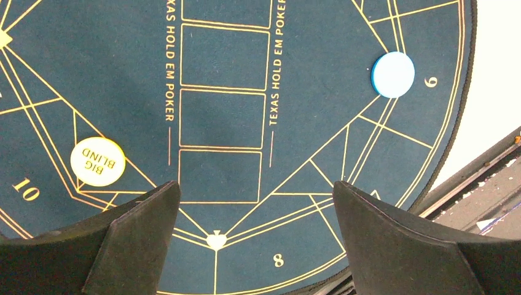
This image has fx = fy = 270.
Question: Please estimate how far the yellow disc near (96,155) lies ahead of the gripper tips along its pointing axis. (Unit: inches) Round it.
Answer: 3 inches

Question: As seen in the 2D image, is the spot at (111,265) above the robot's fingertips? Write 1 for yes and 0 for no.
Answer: 0

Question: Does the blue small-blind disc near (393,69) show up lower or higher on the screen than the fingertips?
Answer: higher

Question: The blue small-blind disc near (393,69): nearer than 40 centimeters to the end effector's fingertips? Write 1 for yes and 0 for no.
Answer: 1

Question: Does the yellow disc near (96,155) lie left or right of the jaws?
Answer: left

